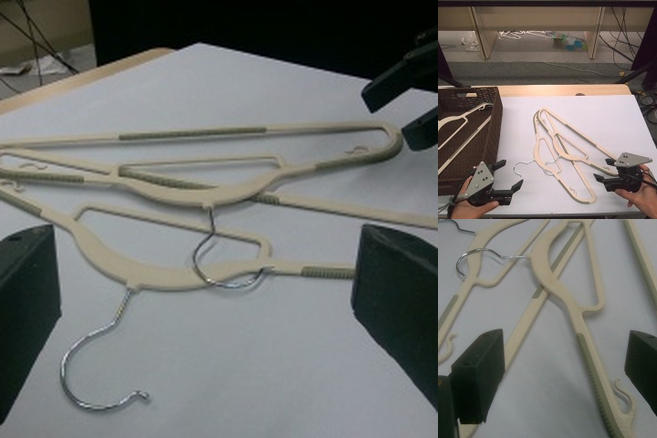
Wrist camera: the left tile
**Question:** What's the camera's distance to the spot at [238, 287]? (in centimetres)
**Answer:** 25.8 centimetres

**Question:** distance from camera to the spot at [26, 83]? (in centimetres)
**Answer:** 166.6 centimetres

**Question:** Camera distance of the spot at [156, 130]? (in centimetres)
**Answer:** 42.1 centimetres

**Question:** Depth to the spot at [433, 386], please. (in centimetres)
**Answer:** 7.9 centimetres

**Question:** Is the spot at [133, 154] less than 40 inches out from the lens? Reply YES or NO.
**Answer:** YES

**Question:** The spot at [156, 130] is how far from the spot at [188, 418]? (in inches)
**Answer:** 12.0 inches

